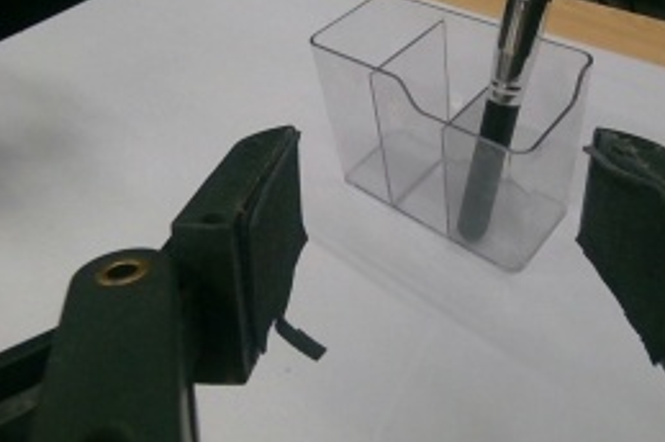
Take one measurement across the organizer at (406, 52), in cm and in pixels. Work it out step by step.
Physical span: about 13.6 cm
Opposite edges: (324, 92), (574, 169)
Span in pixels = sqrt((574 - 324)^2 + (169 - 92)^2) = 262 px
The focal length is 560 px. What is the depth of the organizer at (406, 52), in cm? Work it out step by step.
Depth = focal length * physical span / span in pixels = 560 * 13.6 / 262 = 29.1 cm
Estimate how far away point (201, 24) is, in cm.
51.4
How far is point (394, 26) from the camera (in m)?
0.315
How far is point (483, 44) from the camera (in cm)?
28.7
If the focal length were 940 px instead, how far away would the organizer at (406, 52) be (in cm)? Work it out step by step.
Depth = focal length * physical span / span in pixels = 940 * 13.6 / 262 = 48.8 cm
